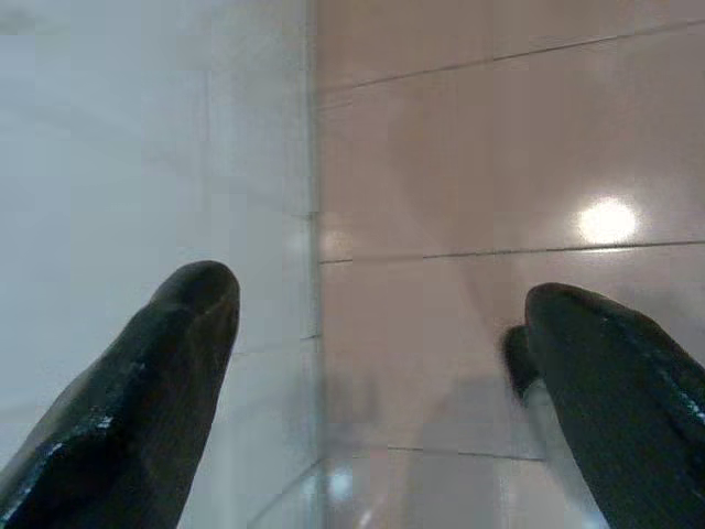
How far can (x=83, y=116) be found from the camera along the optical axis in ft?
1.12

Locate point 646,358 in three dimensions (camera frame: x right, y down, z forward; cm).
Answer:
(4.2, 1.4, 6.5)

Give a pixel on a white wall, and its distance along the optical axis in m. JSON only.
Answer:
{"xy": [144, 144], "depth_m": 0.396}

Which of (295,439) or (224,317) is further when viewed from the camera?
(295,439)

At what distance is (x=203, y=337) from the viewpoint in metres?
0.08

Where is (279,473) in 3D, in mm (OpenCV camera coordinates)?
(-106, 279, 593)

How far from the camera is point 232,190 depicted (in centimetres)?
51.7

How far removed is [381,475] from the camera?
675mm

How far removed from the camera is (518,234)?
63.8cm

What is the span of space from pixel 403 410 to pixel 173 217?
17.15 inches

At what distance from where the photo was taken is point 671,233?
1.908ft

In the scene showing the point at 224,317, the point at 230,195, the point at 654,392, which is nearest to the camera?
the point at 654,392

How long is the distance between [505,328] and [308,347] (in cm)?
29.4

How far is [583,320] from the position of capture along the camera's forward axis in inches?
3.15

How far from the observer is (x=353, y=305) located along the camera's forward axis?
70.8cm

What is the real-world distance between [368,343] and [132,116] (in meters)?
0.45

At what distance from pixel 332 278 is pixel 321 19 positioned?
1.524 feet

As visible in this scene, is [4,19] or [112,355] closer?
[112,355]
